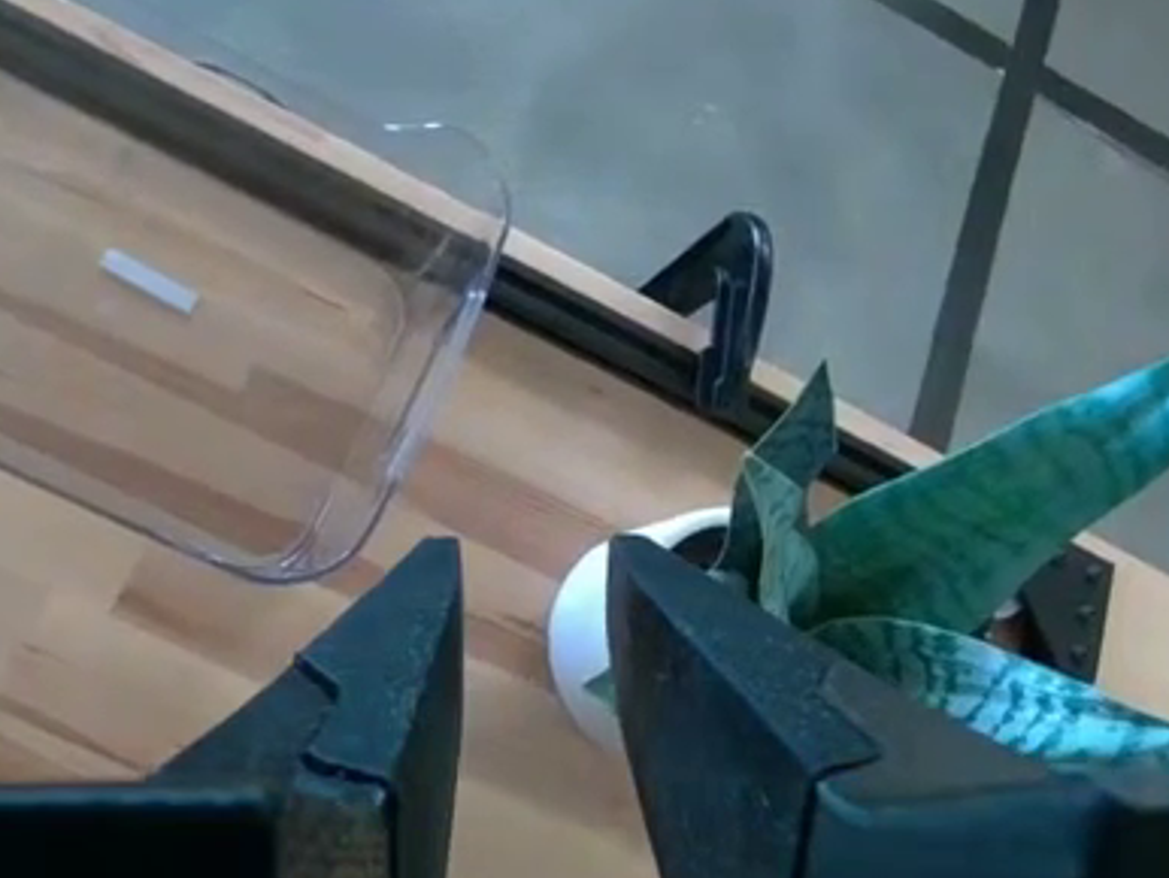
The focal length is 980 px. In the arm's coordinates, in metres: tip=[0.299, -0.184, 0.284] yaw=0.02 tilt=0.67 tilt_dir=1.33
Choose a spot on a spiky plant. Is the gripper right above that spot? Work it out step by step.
Spiky plant: at (979, 510)
Spot straight below the gripper: (332, 660)
Error right in the image ≈ 0.172 m
Error up in the image ≈ 0.038 m
Image right, in the arm's axes = (cos(yaw), sin(yaw)) = (cos(0.02), sin(0.02)) = (1.000, 0.020)
Image up, in the arm's axes = (-sin(yaw), cos(yaw)) = (-0.020, 1.000)
Move = error right × image right + error up × image up = 0.172 × (1.000, 0.020) + 0.038 × (-0.020, 1.000) = (0.171, 0.041) m
New position = tip + move = (0.299, -0.184) + (0.171, 0.041) = (0.470, -0.143) m
Length of the move = √(0.171² + 0.041²) = 0.176 m
Lined up (within 0.02 m)? 0.176 ≥ 0.02, so no
